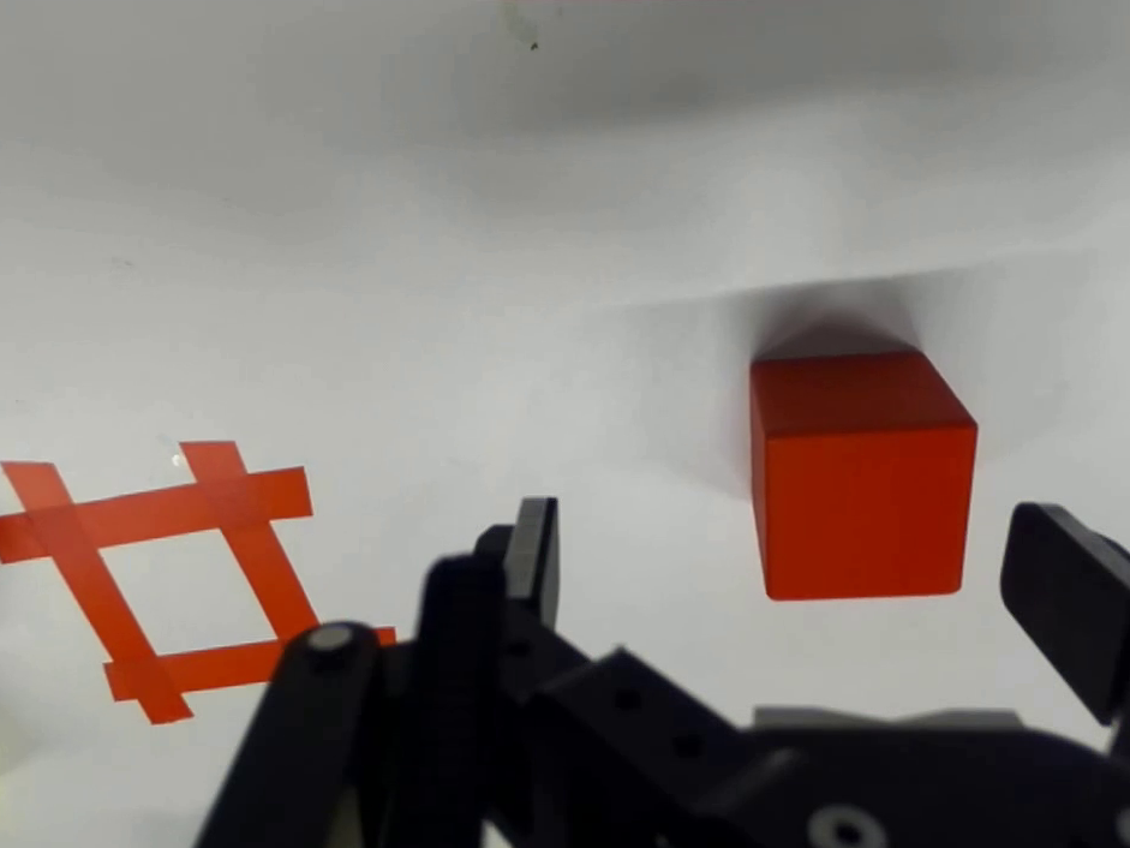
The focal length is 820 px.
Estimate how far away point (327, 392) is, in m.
0.253
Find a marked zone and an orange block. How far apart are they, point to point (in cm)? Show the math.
Marked zone: at (149, 515), depth ≈ 27.7 cm
Orange block: at (868, 512), depth ≈ 20.3 cm
Offset in the image plane ≈ 22.0 cm
Depth offset = 27.7 - 20.3 = 7.4 cm
Distance = √(offset in the image plane² + depth offset²) = √(22.0² + 7.4²) = 23.2 cm
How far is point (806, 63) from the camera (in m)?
0.206
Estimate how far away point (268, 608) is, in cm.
29.1
